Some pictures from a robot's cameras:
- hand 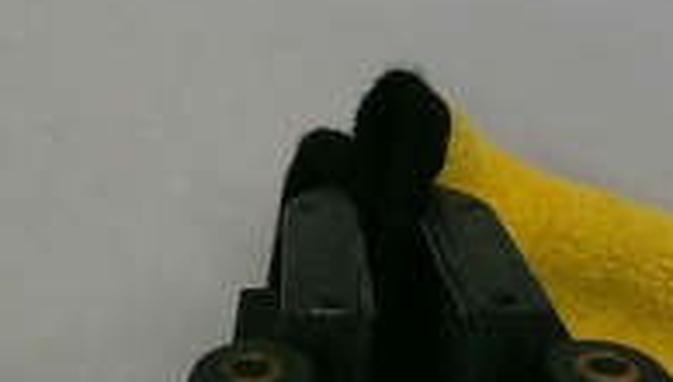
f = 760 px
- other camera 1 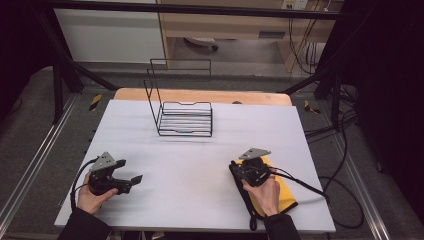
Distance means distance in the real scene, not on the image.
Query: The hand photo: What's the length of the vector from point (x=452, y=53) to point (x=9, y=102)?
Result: Somewhere around 0.102 meters.
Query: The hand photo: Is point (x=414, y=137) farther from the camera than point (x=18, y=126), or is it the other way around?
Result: The farther one is point (x=18, y=126).
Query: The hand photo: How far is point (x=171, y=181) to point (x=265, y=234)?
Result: About 0.024 meters, straight-line.
